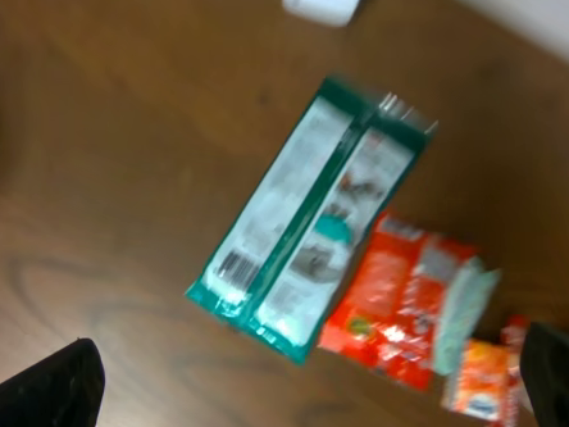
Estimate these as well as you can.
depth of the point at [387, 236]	436 mm.
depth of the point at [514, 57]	521 mm.
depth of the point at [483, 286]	434 mm.
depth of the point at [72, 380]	81 mm.
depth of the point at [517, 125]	503 mm.
